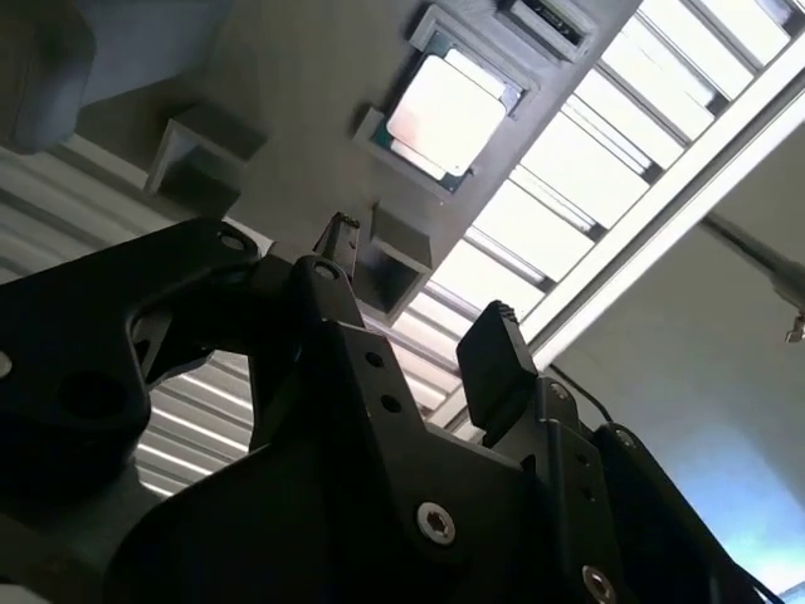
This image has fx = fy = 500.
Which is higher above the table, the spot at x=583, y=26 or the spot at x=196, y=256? spot at x=196, y=256
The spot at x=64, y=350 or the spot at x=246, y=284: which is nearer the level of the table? spot at x=246, y=284
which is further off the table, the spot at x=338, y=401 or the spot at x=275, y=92 spot at x=338, y=401
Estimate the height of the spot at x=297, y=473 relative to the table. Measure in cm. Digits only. 19.5
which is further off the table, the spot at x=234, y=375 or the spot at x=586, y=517 spot at x=586, y=517
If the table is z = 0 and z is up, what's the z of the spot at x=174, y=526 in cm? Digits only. 20.8
